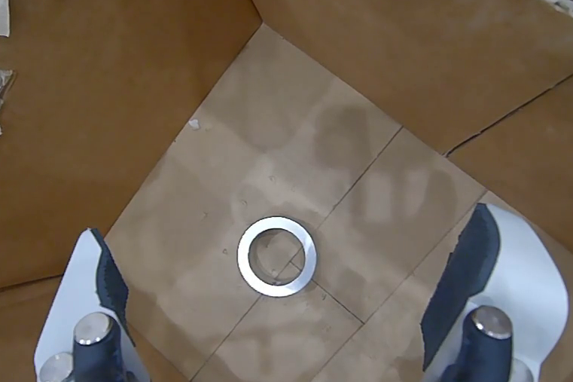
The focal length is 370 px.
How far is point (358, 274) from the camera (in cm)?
22.8
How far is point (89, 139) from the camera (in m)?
0.183
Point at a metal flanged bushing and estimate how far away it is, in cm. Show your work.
Pixel: (272, 224)
Edge pixels: (277, 216), (277, 297)
Size in the image = 297 - 216 = 81 px
Real size ≈ 5.0 cm
Depth = focal length × real size / size in the image = 370 × 5.0 / 81 = 22.8 cm
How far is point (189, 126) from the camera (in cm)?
24.6
